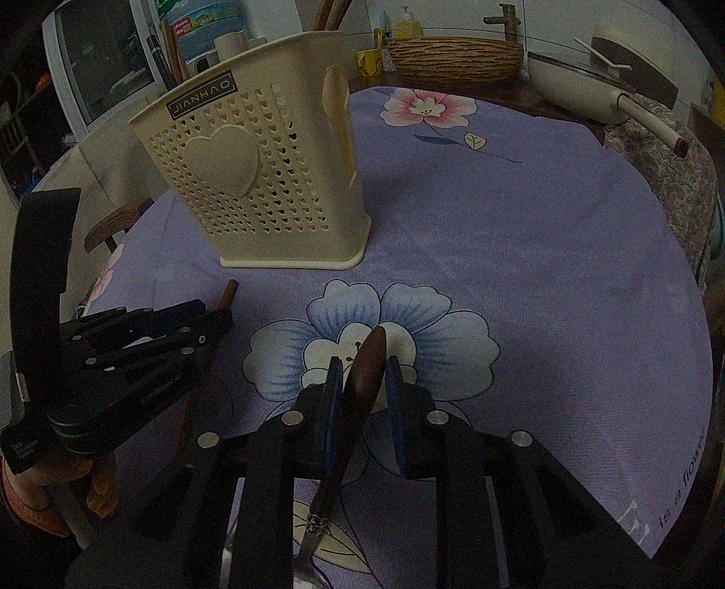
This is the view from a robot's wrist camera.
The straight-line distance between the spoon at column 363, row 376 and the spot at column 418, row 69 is 72.5 centimetres.
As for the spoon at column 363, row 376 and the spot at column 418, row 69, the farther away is the spot at column 418, row 69.
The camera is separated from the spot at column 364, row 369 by 11.8 centimetres.
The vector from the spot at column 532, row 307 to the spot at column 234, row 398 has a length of 19.1 centimetres.
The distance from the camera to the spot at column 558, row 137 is 26.2 centimetres.
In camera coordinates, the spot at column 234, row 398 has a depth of 15.1 centimetres.
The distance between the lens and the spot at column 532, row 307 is 14.7 centimetres.
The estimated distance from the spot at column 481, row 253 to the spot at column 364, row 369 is 12.2 centimetres.
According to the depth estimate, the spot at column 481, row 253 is 18.4 centimetres from the camera.
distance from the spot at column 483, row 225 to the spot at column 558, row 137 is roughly 23.8 centimetres
